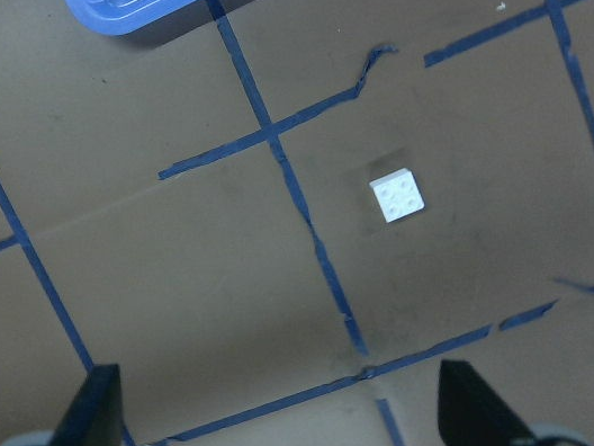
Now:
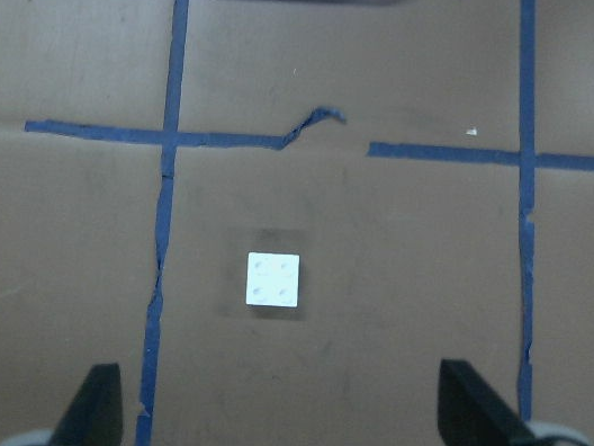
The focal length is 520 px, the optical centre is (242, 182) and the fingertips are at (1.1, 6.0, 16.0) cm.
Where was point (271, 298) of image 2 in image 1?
[404, 210]
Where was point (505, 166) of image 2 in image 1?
[537, 20]
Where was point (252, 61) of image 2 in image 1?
[301, 40]
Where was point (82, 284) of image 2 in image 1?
[262, 260]
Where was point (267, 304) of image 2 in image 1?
[403, 215]
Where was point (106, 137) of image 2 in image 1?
[223, 155]
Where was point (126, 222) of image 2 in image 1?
[270, 206]
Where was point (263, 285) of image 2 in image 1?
[395, 204]
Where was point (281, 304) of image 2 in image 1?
[414, 210]
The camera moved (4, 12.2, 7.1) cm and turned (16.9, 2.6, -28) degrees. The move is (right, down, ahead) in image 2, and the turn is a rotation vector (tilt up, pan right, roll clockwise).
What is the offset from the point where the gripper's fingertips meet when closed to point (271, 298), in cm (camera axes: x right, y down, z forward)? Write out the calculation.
In image 1: (404, 210)
Lens distortion: small
Corrected for the turn = (404, 210) rotated by (-16.9, -2.6, 28) degrees = (319, 438)
Disparity in y = 438 - 298 = 140 px
Pixels from centre = 438 - 182 = 256 px
Depth = (focal length * move down - pixels from centre * move ahead) / disparity = (520 * 12.2 - 256 * 7.1) / 140 = (6344 - 1817.6) / 140 = 4526.4 / 140 = 32.3 cm
Right of the camera = (x - centre x) * depth / focal length = (271 - 242) * 32.3 / 520 = 1.8 cm
Down from the camera = (y - centre y) * depth / focal length = (298 - 182) * 32.3 / 520 = 7.2 cm
From the fingertips = (right, down, depth) - fingertips = (1.8, 7.2, 32.3) - (1.1, 6.0, 16.0) = (0.7, 1.2, 16.3) cm
Between the fingers? no
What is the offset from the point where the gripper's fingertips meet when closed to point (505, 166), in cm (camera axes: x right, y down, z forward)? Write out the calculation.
In image 1: (537, 20)
Lens distortion: small
Corrected for the turn = (537, 20) rotated by (-16.9, -2.6, 28) degrees = (509, 319)
Disparity in y = 319 - 166 = 153 px
Pixels from centre = 319 - 182 = 137 px
Depth = (focal length * move down - pixels from centre * move ahead) / disparity = (520 * 12.2 - 137 * 7.1) / 153 = (6344 - 972.7) / 153 = 5371.3 / 153 = 35.1 cm
Right of the camera = (x - centre x) * depth / focal length = (505 - 242) * 35.1 / 520 = 17.8 cm
Down from the camera = (y - centre y) * depth / focal length = (166 - 182) * 35.1 / 520 = -1.1 cm
From the fingertips = (right, down, depth) - fingertips = (17.8, -1.1, 35.1) - (1.1, 6.0, 16.0) = (16.7, -7.1, 19.1) cm
Between the fingers? no
